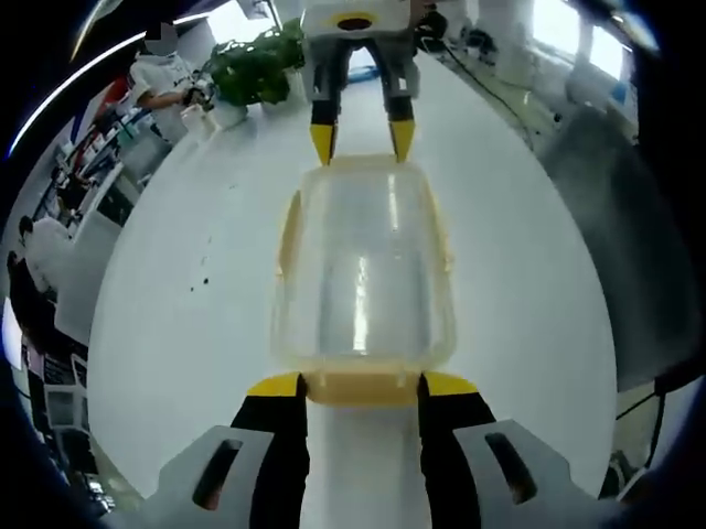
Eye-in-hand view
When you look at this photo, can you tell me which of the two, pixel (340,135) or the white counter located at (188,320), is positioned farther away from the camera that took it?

pixel (340,135)

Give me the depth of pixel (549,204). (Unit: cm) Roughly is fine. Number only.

27

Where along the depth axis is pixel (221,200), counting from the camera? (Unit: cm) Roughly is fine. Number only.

39

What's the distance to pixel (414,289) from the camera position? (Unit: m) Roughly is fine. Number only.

0.20

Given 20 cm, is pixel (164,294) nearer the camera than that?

No

